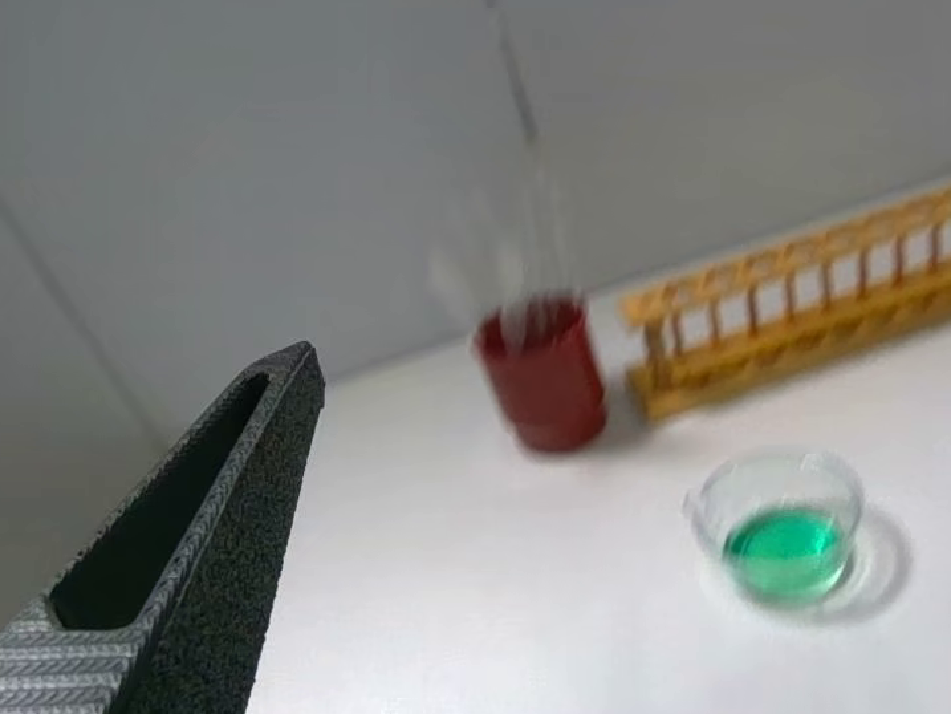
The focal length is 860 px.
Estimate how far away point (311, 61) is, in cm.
63.6
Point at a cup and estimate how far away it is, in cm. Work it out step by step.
Pixel: (540, 372)
Opposite edges: (524, 305), (560, 452)
Span in the image = sqrt((560 - 524)^2 + (452 - 305)^2) = 151 px
True span ≈ 10.6 cm
Distance from the camera = focal length * true span / span in the image = 860 * 10.6 / 151 = 60.4 cm
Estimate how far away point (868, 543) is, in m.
0.457
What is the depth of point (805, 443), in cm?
53.2
